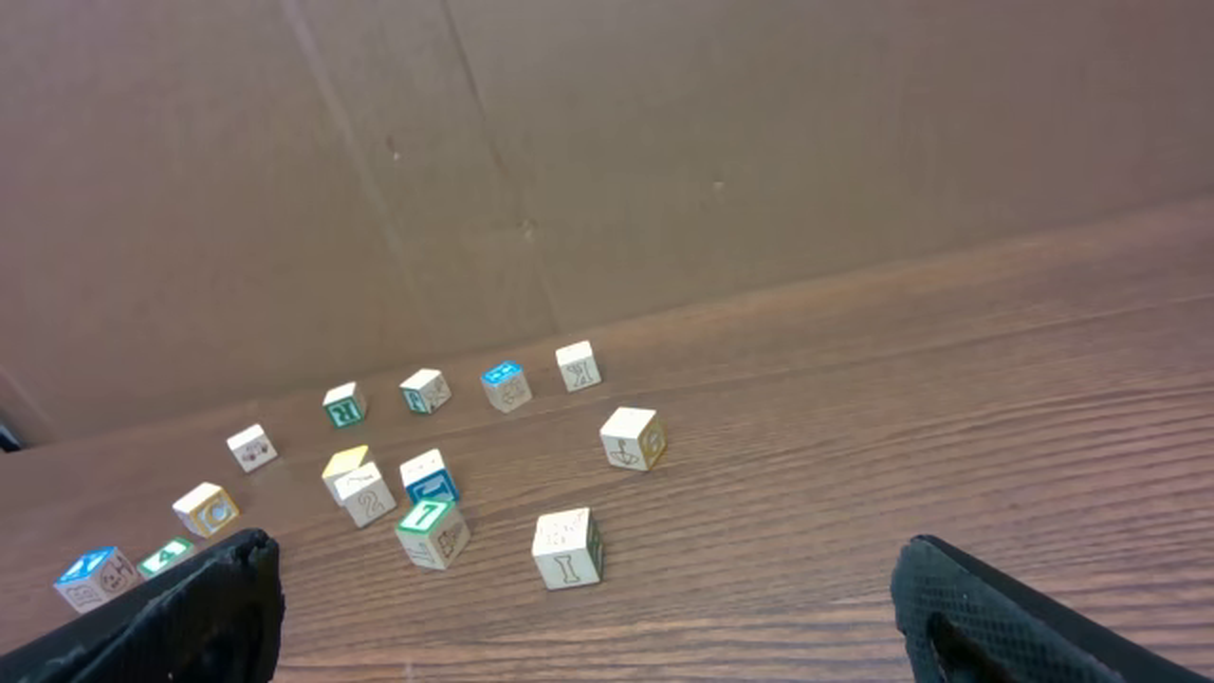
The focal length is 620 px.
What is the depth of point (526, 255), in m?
0.634
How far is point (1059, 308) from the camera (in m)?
0.443
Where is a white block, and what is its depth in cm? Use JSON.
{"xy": [566, 547], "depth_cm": 32.6}
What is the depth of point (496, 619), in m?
0.336
